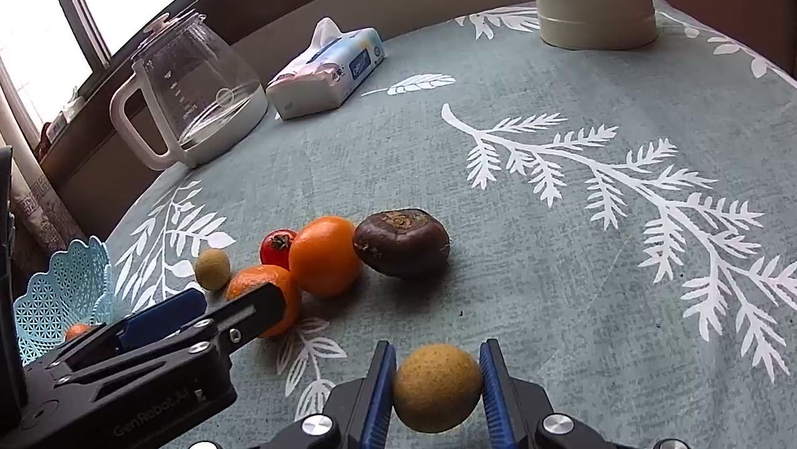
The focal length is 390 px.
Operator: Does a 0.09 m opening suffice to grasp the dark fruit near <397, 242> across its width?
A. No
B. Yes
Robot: B
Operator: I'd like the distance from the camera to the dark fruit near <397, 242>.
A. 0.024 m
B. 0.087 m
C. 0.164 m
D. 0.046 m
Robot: C
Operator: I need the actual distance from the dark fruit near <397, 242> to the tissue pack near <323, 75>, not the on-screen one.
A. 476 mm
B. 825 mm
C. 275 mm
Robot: C
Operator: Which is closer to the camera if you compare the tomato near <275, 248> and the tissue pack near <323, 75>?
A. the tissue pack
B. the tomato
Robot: B
